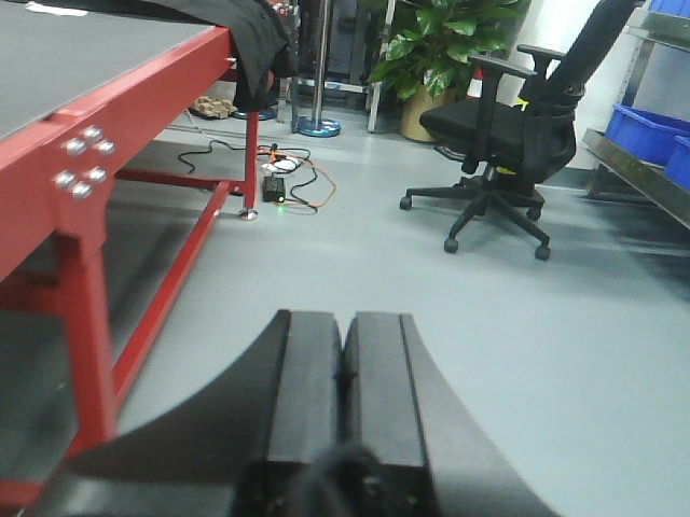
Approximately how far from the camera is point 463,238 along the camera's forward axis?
2214 mm

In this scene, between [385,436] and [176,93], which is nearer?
[385,436]

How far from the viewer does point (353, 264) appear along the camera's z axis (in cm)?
188.7

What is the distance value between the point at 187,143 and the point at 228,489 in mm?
2895

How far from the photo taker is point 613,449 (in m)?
1.262

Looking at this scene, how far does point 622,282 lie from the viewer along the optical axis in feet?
6.722

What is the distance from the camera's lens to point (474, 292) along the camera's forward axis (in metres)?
1.829

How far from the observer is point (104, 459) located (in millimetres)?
66

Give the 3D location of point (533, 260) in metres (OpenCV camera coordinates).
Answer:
(0.792, 0.120, 2.123)

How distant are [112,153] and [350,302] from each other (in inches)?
43.67

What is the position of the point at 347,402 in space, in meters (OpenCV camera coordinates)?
(0.002, 0.029, 0.090)

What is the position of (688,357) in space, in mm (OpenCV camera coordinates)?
(1098, 395, 1655)

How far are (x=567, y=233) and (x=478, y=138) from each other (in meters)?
0.755

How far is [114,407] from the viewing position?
0.784 meters

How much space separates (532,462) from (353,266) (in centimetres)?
87.4

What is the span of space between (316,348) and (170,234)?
1885 mm

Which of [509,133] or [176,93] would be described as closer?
[176,93]

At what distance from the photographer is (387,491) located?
0.074 meters

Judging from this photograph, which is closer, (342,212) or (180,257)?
(180,257)

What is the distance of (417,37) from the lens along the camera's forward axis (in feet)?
9.706

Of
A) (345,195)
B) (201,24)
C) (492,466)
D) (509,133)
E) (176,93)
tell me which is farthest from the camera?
(345,195)

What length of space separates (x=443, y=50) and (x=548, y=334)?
1.933 m

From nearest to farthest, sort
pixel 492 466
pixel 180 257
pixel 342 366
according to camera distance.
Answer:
1. pixel 492 466
2. pixel 342 366
3. pixel 180 257
